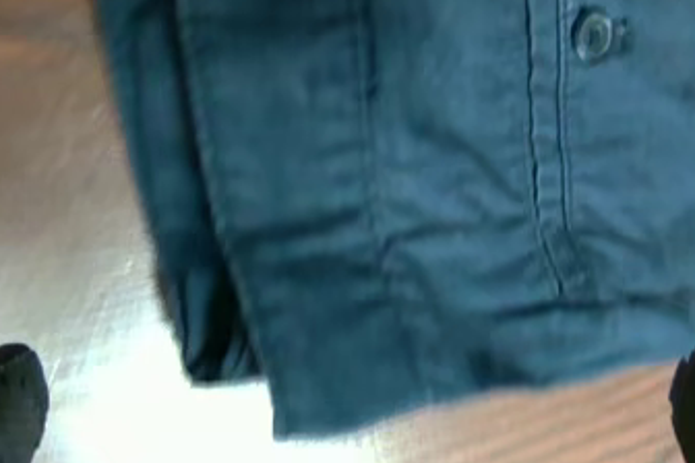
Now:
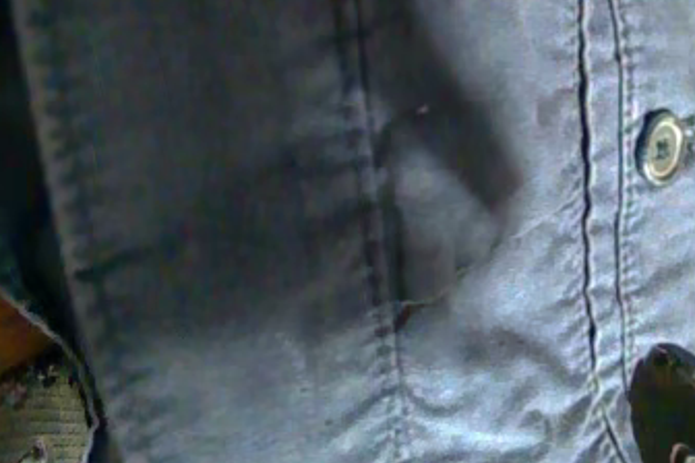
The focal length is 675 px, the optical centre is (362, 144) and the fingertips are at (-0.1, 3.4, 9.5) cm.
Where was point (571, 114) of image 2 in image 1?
out of view
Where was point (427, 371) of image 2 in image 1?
[388, 132]
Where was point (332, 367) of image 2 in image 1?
[324, 111]
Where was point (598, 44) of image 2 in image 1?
out of view
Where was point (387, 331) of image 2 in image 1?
[362, 97]
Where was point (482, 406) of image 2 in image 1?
[429, 174]
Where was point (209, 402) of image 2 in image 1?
[249, 109]
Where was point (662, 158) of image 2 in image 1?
[594, 43]
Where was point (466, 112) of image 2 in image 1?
out of view
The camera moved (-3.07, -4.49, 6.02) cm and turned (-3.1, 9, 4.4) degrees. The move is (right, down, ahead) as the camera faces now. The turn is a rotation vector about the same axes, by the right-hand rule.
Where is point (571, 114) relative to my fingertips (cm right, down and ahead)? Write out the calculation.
Same point in image 1: out of view, so can't triangulate
Estimated depth ≈ 12.2 cm
Right of the camera = (x - centre x) × depth / focal length = (571 - 362) × 12.2 / 675 = 3.8 cm
Down from the camera = (y - centre y) × depth / focal length = (114 - 144) × 12.2 / 675 = -0.5 cm
From the fingertips = (right, down, depth) - fingertips = (3.8, -0.5, 12.2) - (-0.1, 3.4, 9.5) = (3.9, -3.9, 2.7) cm
Would the fingertips close on that exact spot? no
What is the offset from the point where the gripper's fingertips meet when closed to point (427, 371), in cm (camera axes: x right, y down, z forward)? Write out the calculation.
Same point in image 1: (388, 132)
Lens distortion: small
Corrected for the turn = (388, 132) rotated by (3.1, -9, -4.4) degrees = (279, 97)
Parallax in y = 97 - 371 = -274 px
Pixels from centre = 97 - 144 = -47 px
Depth = (focal length × move down - pixels from centre × move ahead) / parallax = (675 × (-4.49) - (-47) × 6.02) / (-274) = (-3030.75 - (-282.94)) / (-274) = -2747.81 / (-274) = 10.0 cm
Right of the camera = (x - centre x) × depth / focal length = (427 - 362) × 10.0 / 675 = 1.0 cm
Down from the camera = (y - centre y) × depth / focal length = (371 - 144) × 10.0 / 675 = 3.4 cm
From the fingertips = (right, down, depth) - fingertips = (1.0, 3.4, 10.0) - (-0.1, 3.4, 9.5) = (1.1, 0.0, 0.5) cm
Would the fingertips close on that exact spot? yes
